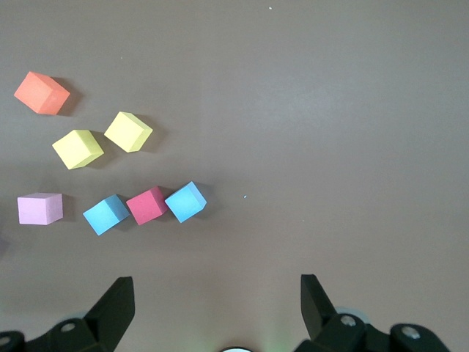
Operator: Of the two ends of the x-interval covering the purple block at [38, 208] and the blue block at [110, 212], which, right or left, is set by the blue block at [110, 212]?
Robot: right
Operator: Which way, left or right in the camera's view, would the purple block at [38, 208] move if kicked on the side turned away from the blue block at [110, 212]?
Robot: right
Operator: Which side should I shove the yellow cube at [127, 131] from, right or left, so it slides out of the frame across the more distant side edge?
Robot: left
